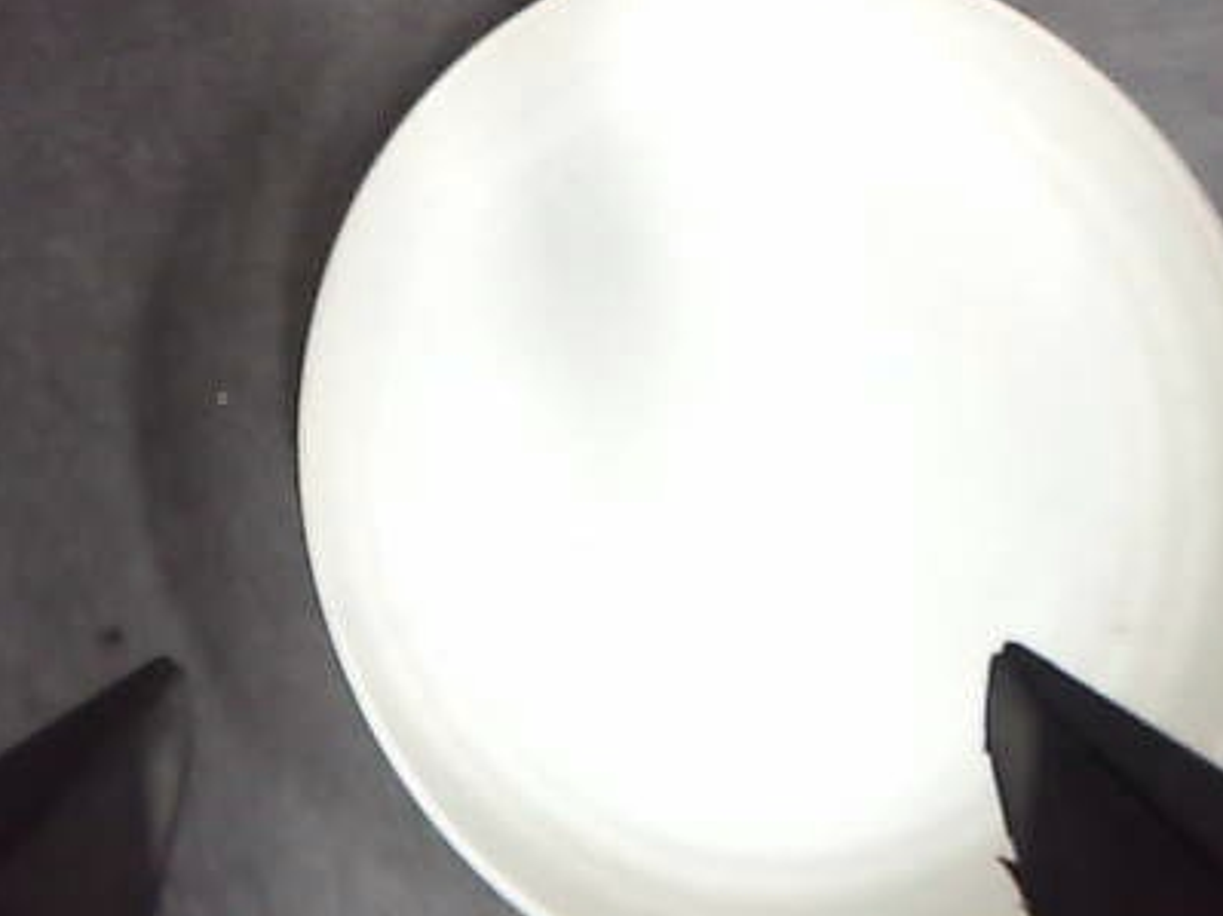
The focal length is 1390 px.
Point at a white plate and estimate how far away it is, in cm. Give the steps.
Pixel: (786, 353)
Opposite edges: (439, 823), (1138, 114)
Span in the image = √((1138 − 439)² + (823 − 114)²) = 996 px
Actual span ≈ 20.4 cm
Depth = focal length × actual span / span in the image = 1390 × 20.4 / 996 = 28.5 cm
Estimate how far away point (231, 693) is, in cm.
26.0
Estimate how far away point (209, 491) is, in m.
0.27
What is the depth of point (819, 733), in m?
0.28
